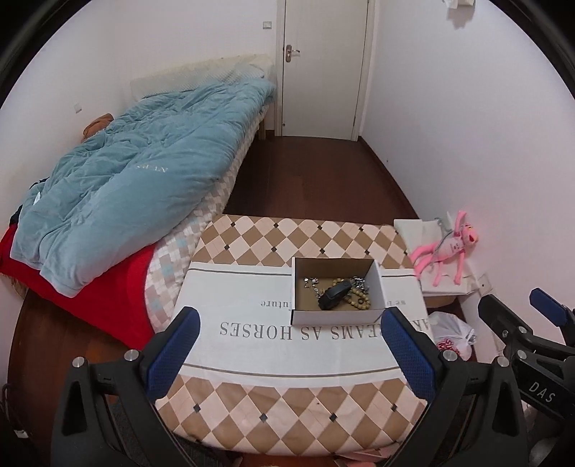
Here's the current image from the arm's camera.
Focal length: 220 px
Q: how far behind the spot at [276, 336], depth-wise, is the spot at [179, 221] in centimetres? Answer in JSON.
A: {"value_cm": 14}
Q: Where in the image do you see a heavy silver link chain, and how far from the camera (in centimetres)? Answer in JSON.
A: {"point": null, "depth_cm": null}
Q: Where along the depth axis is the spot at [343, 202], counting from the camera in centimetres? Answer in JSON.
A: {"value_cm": 144}
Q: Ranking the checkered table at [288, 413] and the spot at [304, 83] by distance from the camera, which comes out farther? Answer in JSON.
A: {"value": "spot at [304, 83]"}
